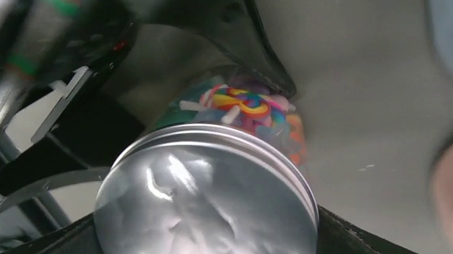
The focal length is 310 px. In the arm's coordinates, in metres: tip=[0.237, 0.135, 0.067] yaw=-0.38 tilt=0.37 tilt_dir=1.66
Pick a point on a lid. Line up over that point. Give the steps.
Lid: at (206, 214)
Where the gripper would land: (209, 209)
Offset right in the picture ~ 0.005 m
Offset up in the picture ~ 0.027 m
Picture right, in the arm's axes = (cos(yaw), sin(yaw)) = (cos(-0.38), sin(-0.38)) = (0.929, -0.371)
Picture up, in the arm's axes = (-sin(yaw), cos(yaw)) = (0.371, 0.929)
Move = offset right * picture right + offset up * picture up = 0.005 * (0.929, -0.371) + 0.027 * (0.371, 0.929) = (0.015, 0.023) m
Target = tip + move = (0.237, 0.135) + (0.015, 0.023) = (0.252, 0.158) m
Distance to move = sqrt(0.015**2 + 0.023**2) = 0.027 m
Lined up to begin with (within 0.02 m)? 0.027 >= 0.02, so no
